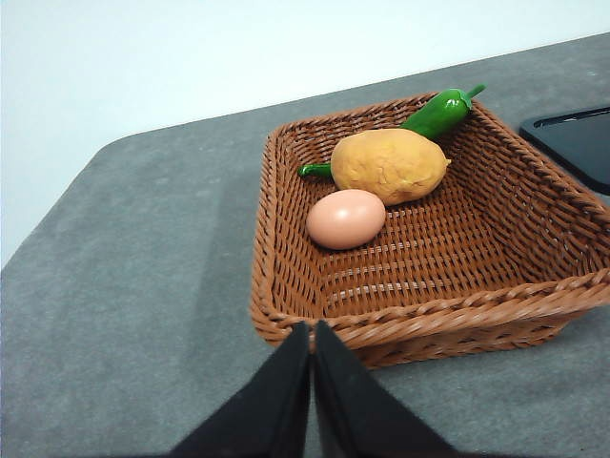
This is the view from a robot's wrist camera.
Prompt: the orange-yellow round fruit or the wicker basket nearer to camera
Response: The wicker basket.

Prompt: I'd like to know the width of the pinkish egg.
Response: 5.8 centimeters.

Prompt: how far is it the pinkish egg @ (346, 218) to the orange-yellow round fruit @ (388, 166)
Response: 5.7 centimeters.

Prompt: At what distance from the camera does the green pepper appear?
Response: 37.9 centimeters.

